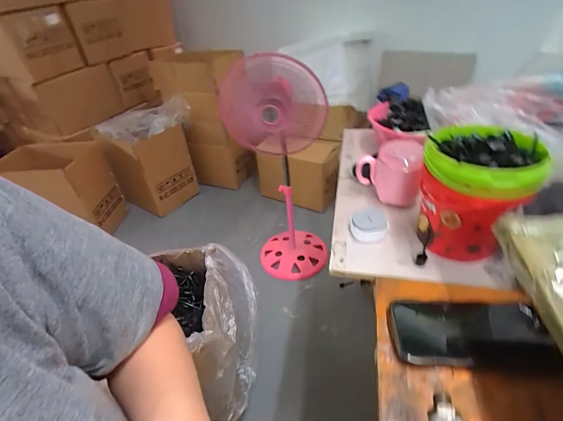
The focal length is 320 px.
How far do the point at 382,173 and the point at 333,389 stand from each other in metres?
0.717

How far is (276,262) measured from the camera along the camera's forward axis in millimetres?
1410

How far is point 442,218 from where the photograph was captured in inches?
16.49

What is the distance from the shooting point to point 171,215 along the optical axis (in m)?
1.745

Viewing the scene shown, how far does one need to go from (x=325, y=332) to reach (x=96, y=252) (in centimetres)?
103.8

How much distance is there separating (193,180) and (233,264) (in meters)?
1.086

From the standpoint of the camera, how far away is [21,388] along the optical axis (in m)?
0.149

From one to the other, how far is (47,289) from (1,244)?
0.036m

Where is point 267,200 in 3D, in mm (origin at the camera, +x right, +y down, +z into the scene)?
(-79, -58, 1809)

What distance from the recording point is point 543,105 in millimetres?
569

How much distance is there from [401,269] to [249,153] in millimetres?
1308

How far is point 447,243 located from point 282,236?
1.081 m

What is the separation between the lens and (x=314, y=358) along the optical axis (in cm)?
104.7

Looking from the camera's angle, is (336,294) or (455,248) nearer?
(455,248)

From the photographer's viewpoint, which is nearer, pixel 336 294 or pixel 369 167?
pixel 369 167

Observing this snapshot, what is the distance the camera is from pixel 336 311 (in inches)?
46.66

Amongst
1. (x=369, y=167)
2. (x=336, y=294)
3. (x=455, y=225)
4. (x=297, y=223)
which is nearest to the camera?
(x=455, y=225)

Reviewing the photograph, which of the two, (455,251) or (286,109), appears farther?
(286,109)

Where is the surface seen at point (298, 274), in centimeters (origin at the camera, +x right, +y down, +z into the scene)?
(7.2, 27.5, 135.0)

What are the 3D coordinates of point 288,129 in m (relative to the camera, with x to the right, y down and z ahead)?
(0.022, -0.261, 1.012)

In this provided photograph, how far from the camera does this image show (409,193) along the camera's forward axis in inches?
20.53

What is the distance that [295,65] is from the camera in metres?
0.868

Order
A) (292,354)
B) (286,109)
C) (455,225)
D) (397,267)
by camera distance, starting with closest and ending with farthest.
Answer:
(455,225), (397,267), (286,109), (292,354)
